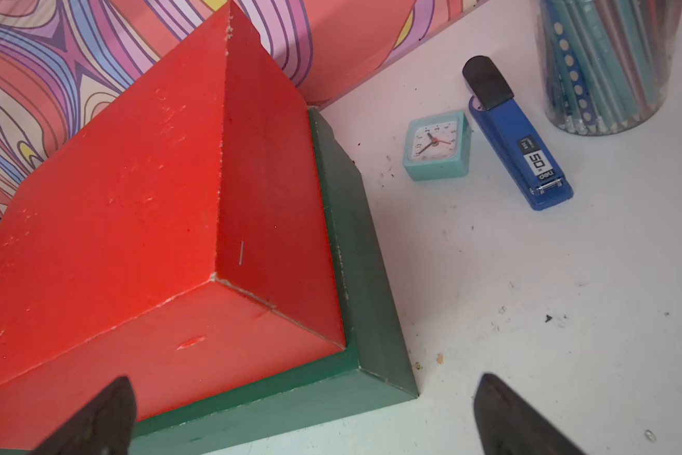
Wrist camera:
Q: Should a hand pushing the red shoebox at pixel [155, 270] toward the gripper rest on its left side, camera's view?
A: yes
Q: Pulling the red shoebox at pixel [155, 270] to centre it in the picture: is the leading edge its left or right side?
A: right
